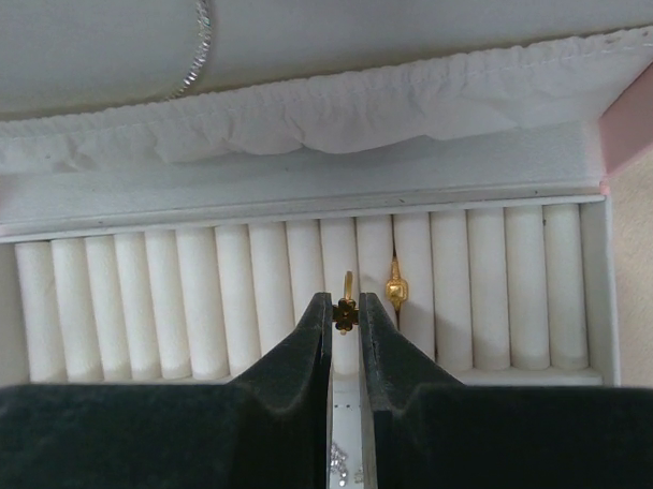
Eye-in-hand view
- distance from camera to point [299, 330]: 4 inches.
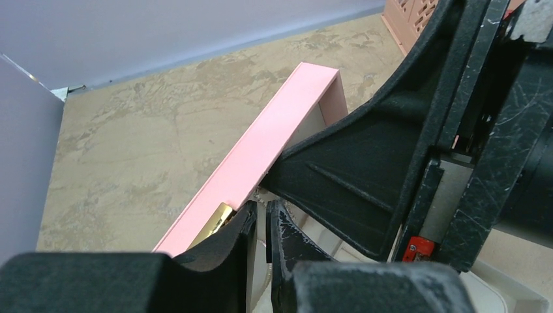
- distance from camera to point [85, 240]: 16 inches.
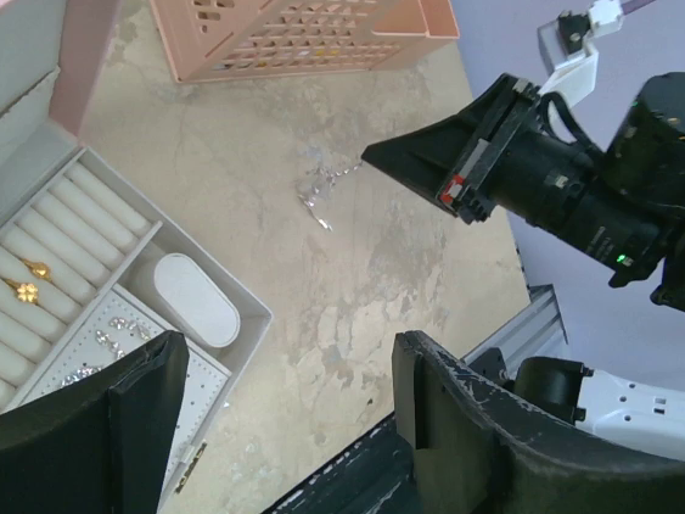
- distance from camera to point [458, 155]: 15 inches.
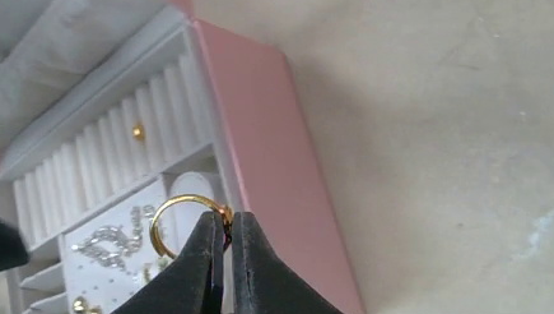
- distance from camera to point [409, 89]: 12 inches.
